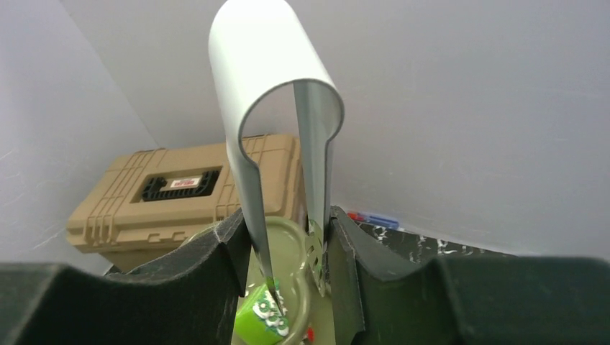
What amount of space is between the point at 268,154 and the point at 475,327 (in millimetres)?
575

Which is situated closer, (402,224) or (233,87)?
(233,87)

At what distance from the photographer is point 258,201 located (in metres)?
0.110

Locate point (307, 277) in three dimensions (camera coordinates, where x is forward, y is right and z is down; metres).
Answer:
(0.352, 0.002, 0.115)

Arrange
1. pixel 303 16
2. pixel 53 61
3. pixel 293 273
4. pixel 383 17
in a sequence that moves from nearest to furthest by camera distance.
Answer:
pixel 293 273, pixel 383 17, pixel 303 16, pixel 53 61

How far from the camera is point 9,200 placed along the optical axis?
23.93 inches

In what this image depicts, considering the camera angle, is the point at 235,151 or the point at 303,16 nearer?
the point at 235,151

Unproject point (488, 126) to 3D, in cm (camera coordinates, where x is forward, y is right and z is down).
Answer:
(47.2, 27.8, -7.5)

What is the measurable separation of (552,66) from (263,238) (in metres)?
0.451

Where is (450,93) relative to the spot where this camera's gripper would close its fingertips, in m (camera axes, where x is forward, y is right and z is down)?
(0.319, 0.227, -0.142)

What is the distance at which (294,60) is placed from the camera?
87mm

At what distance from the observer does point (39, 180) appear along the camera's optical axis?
25.43 inches

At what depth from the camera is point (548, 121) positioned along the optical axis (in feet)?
1.402

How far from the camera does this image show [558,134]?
431 millimetres

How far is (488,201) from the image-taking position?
21.52 inches

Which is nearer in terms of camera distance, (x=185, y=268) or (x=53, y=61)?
(x=185, y=268)

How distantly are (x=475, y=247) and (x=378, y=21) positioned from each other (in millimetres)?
453

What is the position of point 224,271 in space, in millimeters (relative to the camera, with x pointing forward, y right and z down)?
(90, -24, 28)

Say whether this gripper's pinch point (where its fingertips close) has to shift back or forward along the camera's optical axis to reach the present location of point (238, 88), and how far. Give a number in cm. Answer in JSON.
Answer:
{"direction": "back", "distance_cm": 6.3}

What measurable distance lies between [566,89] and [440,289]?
1.640ft

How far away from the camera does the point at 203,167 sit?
1.988 ft

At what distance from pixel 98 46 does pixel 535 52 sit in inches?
32.77

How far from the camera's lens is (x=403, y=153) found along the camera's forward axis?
57.1 centimetres

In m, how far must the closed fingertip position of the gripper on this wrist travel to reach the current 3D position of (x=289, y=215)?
0.364

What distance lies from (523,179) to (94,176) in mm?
892

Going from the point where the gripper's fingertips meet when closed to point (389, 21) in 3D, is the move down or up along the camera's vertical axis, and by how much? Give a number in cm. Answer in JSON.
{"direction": "up", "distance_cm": 23.9}

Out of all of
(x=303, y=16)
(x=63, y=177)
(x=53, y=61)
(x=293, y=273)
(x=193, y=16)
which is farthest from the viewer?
(x=63, y=177)
